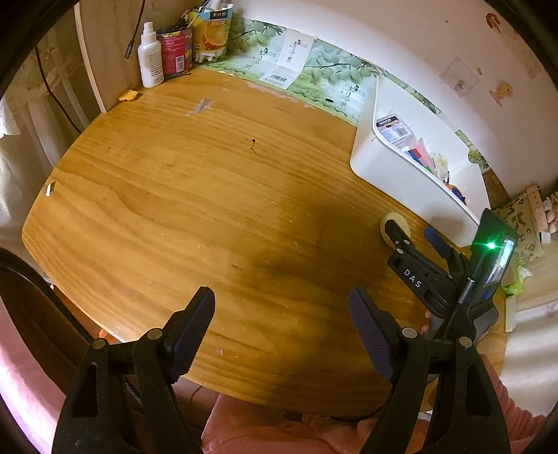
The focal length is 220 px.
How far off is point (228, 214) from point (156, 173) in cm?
10.9

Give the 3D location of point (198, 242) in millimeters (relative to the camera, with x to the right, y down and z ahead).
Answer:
(-84, 9, 212)

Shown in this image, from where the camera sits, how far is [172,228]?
0.209 meters

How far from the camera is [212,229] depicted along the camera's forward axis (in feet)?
0.722

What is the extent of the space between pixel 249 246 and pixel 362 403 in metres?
0.240

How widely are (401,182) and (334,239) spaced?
13.0cm

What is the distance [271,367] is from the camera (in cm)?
18.7

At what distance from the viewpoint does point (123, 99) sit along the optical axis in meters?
0.242

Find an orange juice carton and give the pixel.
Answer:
[211, 33]

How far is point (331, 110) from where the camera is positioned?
339 mm

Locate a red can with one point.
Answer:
(174, 52)

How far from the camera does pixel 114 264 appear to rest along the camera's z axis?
18.0 cm

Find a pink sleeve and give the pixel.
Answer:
[502, 394]

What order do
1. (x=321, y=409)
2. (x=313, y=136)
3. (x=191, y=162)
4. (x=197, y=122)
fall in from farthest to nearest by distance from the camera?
(x=313, y=136) → (x=197, y=122) → (x=191, y=162) → (x=321, y=409)

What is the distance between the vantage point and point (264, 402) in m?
0.172

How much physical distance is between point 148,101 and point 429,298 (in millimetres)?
462

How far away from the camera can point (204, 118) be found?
0.268 metres

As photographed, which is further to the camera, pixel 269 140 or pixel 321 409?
pixel 269 140

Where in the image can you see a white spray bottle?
(150, 58)

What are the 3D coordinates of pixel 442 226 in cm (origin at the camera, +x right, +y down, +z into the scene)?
(28.0, -1.2, 29.1)

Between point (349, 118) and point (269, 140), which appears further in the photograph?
point (349, 118)
